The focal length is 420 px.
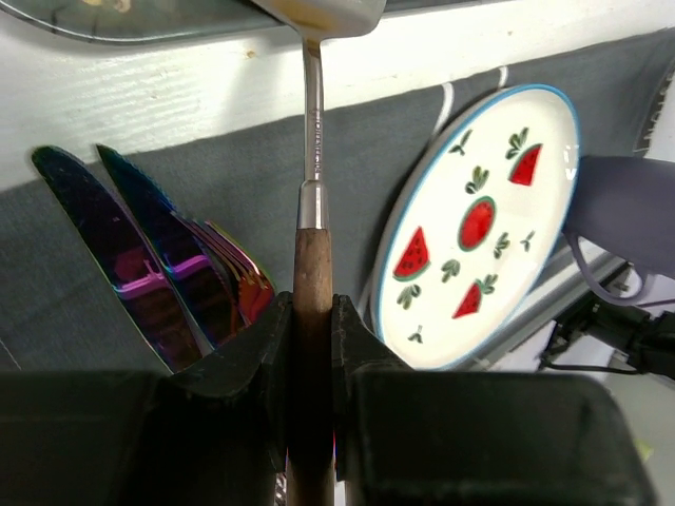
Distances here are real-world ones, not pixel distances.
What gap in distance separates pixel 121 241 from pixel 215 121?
0.056m

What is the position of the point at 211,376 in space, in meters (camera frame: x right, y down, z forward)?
(-0.022, 0.022, 0.076)

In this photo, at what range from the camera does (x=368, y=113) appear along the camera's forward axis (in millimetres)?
192

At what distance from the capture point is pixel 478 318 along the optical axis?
341mm

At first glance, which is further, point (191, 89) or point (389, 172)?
point (389, 172)

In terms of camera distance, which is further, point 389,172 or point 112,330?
point 389,172

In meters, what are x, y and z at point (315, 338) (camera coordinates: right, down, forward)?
(-0.004, 0.023, 0.117)

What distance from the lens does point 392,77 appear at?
19.5 cm

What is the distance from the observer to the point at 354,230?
0.708ft

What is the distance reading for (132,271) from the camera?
0.154m

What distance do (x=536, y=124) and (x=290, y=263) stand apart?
0.636ft

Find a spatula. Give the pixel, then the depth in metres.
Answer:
(309, 158), 0.133 metres

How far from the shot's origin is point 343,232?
8.35 inches

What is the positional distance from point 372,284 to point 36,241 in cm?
15.3

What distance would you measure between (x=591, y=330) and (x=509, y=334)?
203mm

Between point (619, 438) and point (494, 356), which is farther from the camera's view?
point (494, 356)

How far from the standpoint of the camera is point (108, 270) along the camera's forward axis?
0.149 meters

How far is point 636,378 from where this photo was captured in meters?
0.868
